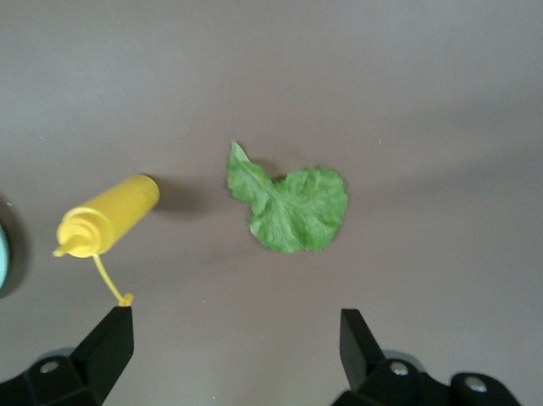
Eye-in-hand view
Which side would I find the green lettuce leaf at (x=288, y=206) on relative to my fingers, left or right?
right
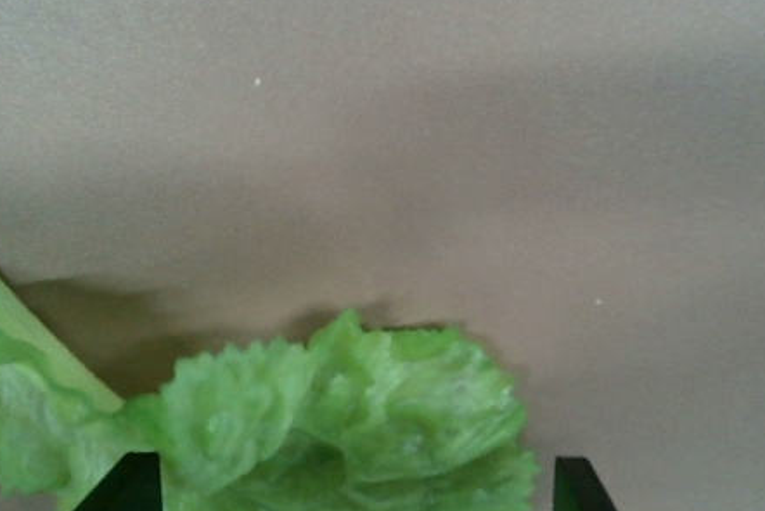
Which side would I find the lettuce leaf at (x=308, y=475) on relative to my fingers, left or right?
left
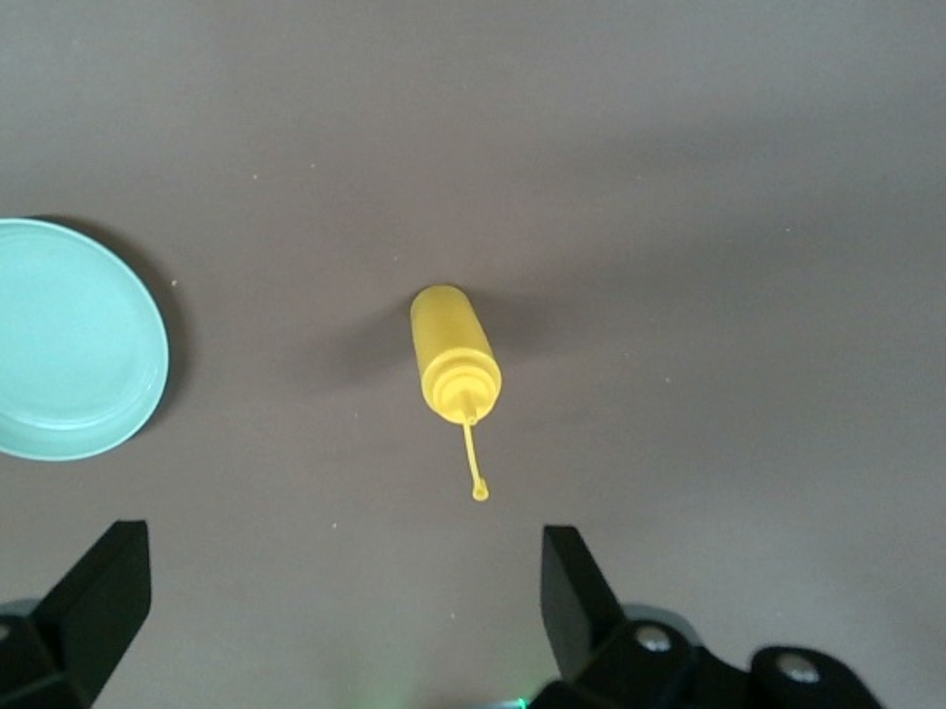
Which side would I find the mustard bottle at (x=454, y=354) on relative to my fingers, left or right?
right
